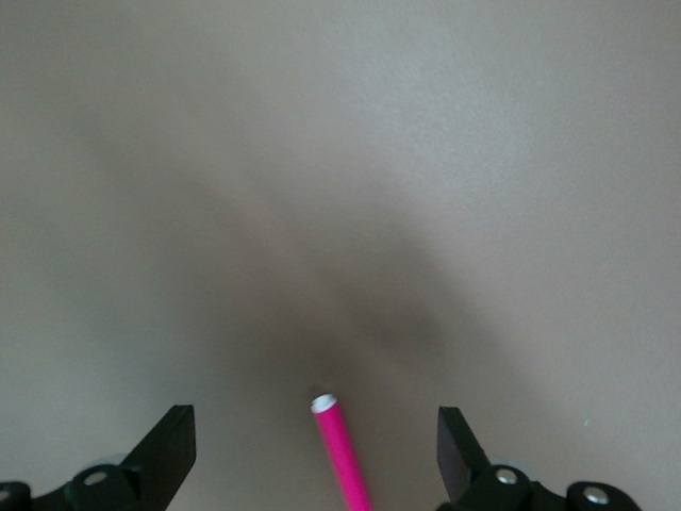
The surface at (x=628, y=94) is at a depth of 229mm.
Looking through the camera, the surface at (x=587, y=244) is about 247mm away.
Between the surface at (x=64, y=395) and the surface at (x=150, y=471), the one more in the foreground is the surface at (x=150, y=471).
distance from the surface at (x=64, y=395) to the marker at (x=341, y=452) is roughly 226mm
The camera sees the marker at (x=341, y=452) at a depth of 288mm.
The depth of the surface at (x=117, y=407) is 320mm.
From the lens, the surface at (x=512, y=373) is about 268mm away.
